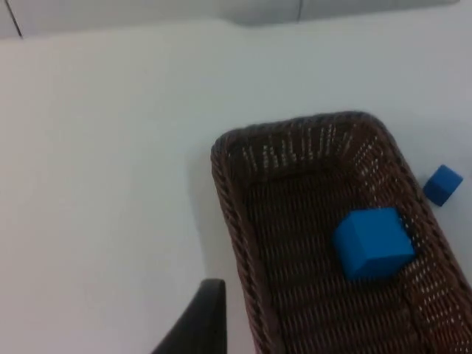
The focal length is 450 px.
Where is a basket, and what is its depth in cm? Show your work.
Position in the image: (229, 207)
Edge pixels: (237, 269), (436, 221)
Size in pixels = √((436 - 237)² + (269 - 221)²) = 205 px
True size ≈ 19.2 cm
Depth = focal length · true size / size in pixels = 450 · 19.2 / 205 = 42.1 cm
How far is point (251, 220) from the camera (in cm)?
48.3
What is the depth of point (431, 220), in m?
0.427
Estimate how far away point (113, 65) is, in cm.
59.9
